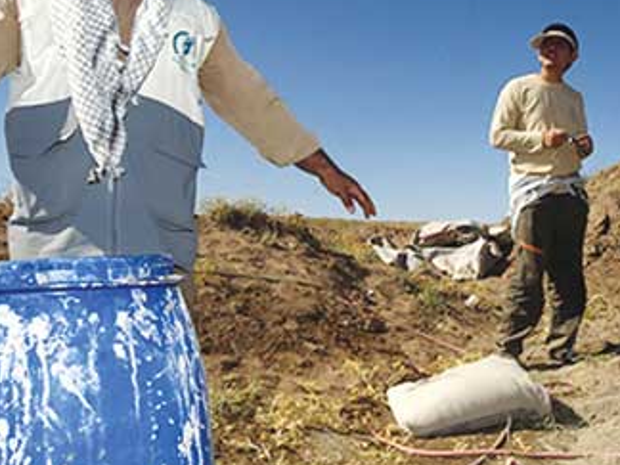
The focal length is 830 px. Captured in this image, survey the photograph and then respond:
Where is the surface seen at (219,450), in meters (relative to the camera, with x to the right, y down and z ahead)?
(-0.47, 1.15, 4.53)

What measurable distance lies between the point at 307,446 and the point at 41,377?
3.20 meters

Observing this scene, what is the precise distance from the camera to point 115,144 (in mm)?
2331

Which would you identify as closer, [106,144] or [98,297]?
[98,297]

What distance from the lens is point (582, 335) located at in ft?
26.1

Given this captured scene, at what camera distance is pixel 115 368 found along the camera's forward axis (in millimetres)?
1544

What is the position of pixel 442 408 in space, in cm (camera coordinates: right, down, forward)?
(74, 97, 457)

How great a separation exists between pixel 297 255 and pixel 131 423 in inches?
309

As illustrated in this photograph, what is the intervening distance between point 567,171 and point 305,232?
478 centimetres

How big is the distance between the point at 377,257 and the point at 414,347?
13.1 feet

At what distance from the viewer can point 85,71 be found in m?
2.33

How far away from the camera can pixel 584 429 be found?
4681mm

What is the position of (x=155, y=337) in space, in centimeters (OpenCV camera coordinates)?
(-28, 19, 160)

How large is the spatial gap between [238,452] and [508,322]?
2.46 m

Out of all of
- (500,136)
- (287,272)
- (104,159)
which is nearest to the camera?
(104,159)

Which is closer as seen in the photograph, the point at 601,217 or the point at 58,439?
the point at 58,439

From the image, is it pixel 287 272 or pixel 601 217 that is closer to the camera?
pixel 287 272

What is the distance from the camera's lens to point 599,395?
17.5ft

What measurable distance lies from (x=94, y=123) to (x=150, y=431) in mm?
1052

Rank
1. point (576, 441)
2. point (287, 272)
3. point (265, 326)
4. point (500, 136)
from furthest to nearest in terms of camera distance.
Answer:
point (287, 272) → point (265, 326) → point (500, 136) → point (576, 441)

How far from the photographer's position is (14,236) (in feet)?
7.95

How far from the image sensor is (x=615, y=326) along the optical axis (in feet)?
27.8

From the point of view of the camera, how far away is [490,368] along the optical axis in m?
4.77
